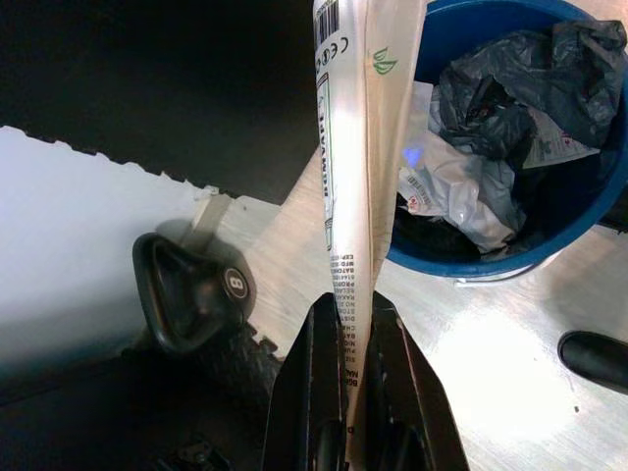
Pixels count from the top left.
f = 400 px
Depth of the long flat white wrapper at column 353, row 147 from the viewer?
3.0 inches

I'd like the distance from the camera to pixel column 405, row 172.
20.7 inches

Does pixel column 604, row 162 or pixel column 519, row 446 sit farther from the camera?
pixel column 519, row 446

